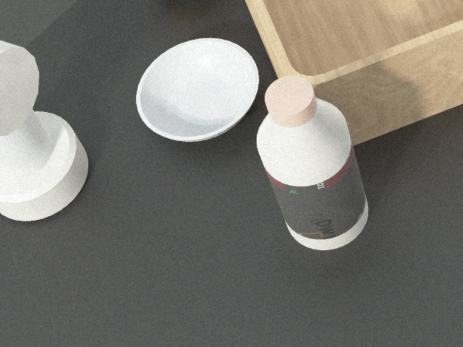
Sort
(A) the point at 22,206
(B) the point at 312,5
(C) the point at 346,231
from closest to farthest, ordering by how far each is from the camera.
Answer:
(C) the point at 346,231
(A) the point at 22,206
(B) the point at 312,5

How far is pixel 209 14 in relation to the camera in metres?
0.924

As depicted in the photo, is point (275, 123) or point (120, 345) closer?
point (275, 123)

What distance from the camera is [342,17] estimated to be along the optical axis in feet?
2.903

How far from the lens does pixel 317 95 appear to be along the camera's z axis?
765mm

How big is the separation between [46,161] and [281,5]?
0.230 metres

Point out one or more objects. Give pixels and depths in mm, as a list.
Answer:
- bottle (312, 165): 696 mm

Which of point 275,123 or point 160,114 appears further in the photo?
point 160,114

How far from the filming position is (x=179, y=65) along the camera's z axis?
0.882m

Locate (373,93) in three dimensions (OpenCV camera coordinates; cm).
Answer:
(9.9, -5.5, 77.9)

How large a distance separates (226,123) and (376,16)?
0.483 feet

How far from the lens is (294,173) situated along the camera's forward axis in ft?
2.296

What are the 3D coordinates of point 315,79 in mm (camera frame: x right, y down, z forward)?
(57, -64, 757)

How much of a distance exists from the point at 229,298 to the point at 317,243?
0.235ft

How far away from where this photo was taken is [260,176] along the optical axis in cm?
82.5

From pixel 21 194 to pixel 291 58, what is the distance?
0.233 meters

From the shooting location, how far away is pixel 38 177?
828mm

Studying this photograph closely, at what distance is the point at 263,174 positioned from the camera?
0.826m
